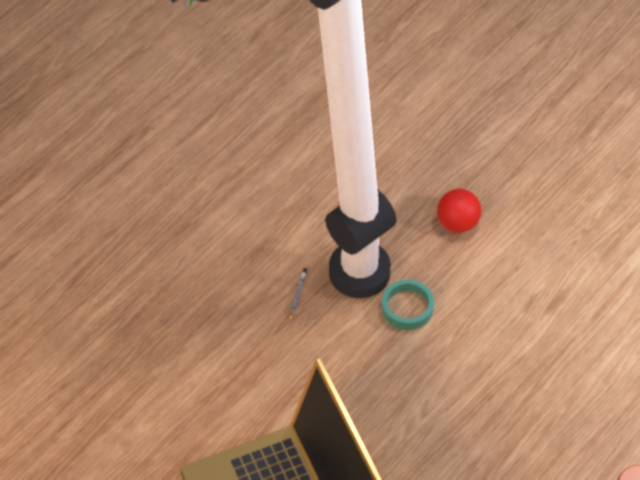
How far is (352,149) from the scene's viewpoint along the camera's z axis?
2.908m

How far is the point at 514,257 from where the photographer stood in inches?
127.75

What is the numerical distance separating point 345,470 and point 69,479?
485 millimetres

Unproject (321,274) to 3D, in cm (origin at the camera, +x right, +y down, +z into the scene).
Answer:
(0.3, 6.3, 322.5)

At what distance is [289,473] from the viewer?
2.969 meters

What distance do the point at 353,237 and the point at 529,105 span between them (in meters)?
0.610

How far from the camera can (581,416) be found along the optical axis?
3.046m

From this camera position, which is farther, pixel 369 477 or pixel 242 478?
pixel 242 478

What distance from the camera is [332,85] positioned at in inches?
110.62

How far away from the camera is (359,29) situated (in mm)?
2729

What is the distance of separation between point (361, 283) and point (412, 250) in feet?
0.465

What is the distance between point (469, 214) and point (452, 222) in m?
0.035

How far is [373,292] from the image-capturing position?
318.3 cm

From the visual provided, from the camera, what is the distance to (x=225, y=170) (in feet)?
11.052

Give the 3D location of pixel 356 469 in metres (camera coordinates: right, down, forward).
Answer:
(0.059, 0.368, 2.816)

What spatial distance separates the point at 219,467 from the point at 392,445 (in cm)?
29.9

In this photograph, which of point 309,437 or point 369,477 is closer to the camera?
point 369,477

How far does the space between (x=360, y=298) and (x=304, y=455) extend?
343 mm

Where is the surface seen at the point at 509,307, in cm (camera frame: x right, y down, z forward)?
(34.3, 12.2, 318.0)

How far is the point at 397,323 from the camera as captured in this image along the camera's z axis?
10.310ft
